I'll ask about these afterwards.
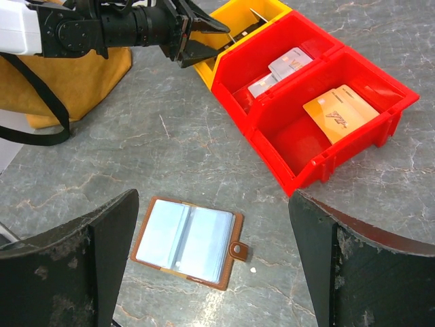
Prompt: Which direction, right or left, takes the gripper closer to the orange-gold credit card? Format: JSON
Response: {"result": "right"}

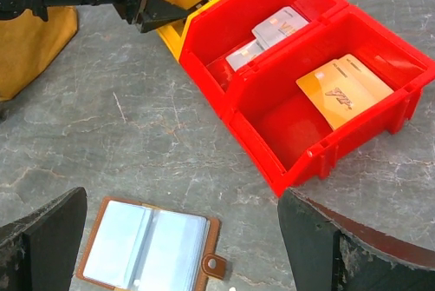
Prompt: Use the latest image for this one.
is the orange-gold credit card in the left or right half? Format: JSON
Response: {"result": "right"}

